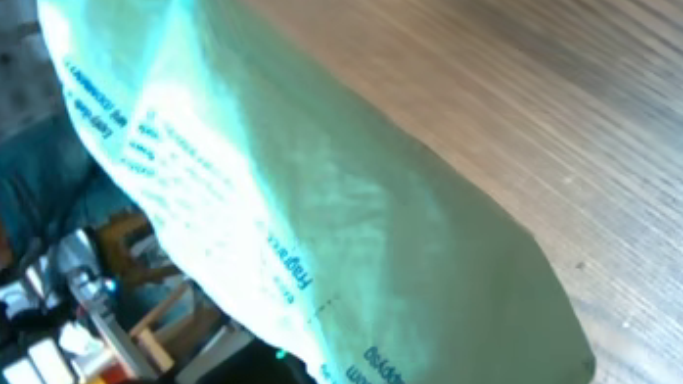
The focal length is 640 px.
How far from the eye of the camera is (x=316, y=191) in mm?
81

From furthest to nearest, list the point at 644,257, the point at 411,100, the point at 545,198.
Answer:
the point at 411,100
the point at 545,198
the point at 644,257

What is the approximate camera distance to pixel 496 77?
22.4cm

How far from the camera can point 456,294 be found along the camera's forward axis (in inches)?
2.91

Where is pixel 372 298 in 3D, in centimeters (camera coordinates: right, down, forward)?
(0.4, 1.2, 7.5)

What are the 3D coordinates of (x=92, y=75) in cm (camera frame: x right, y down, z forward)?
(-3.5, -1.7, 9.7)

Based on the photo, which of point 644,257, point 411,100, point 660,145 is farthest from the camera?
point 411,100

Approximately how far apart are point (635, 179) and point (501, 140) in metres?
0.057

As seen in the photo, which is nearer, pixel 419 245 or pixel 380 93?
pixel 419 245

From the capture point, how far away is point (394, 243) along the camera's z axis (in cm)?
7.7

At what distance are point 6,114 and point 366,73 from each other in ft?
1.156

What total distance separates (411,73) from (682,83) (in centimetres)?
11.8

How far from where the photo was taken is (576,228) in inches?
8.90

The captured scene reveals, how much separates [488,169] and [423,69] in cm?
4.8

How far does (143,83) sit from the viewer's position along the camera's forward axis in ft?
0.308

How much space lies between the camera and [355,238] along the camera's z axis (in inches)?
3.06

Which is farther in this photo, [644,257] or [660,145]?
[644,257]

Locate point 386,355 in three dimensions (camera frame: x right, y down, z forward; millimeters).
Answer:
(5, 18, 73)

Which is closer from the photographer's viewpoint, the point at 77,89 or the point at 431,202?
the point at 431,202

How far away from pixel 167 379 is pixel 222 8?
1.150ft

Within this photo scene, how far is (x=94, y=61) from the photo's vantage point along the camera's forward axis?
0.318 ft

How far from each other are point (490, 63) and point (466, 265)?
16.2cm

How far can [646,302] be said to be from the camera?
0.215 m
